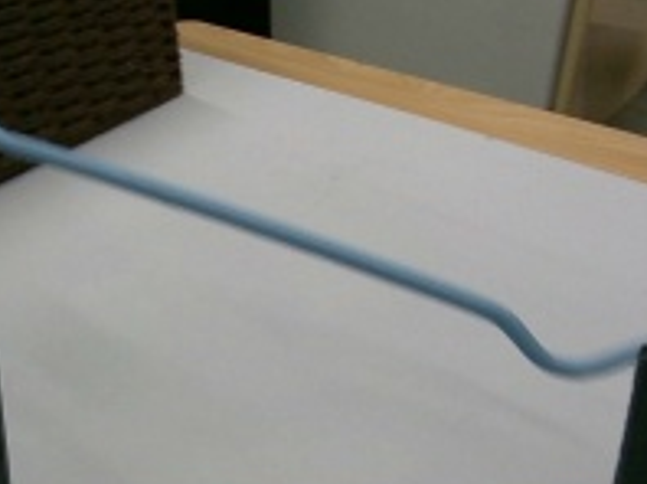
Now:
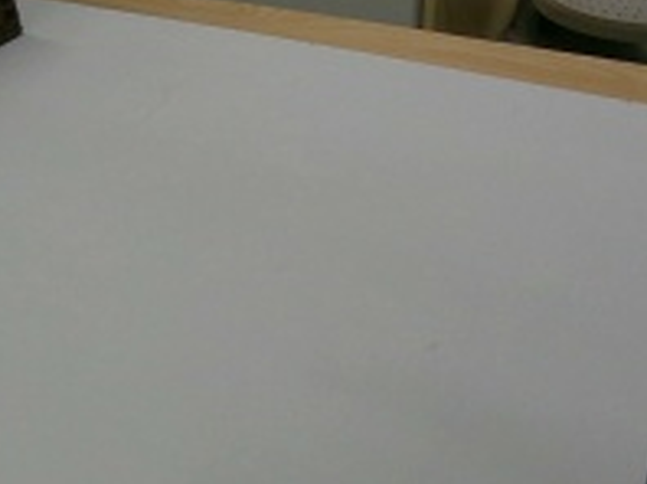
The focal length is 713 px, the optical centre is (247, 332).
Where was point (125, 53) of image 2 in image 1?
[289, 127]
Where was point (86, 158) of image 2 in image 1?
[252, 248]
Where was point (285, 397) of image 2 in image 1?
out of view
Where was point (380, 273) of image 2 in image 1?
[584, 436]
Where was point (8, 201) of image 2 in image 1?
[171, 289]
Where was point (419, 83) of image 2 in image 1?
[614, 198]
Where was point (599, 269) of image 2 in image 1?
out of view
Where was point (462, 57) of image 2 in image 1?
out of view
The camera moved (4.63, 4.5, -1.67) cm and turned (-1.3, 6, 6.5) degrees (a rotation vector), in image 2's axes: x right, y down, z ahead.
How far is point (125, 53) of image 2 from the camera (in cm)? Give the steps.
In image 1: (289, 127)
Lens distortion: small
Without the rotation = (289, 127) rotated by (1.3, -6, -6.5) degrees = (190, 110)
Parallax in x = 190 - 125 = 65 px
Pixels from centre = 190 - 247 = -57 px
Depth = (focal length * move right - pixels from centre * move ahead) / parallax = (713 * 4.63 - (-57) * (-1.67)) / 65 = (3301.19 - 95.19) / 65 = 3206 / 65 = 49.3 cm
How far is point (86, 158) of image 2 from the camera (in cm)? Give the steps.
In image 1: (252, 248)
Lens distortion: small
Without the rotation = (252, 248) rotated by (1.3, -6, -6.5) degrees = (167, 235)
Parallax in x = 167 - 86 = 81 px
Pixels from centre = 167 - 247 = -80 px
Depth = (focal length * move right - pixels from centre * move ahead) / parallax = (713 * 4.63 - (-80) * (-1.67)) / 81 = (3301.19 - 133.6) / 81 = 3167.59 / 81 = 39.1 cm
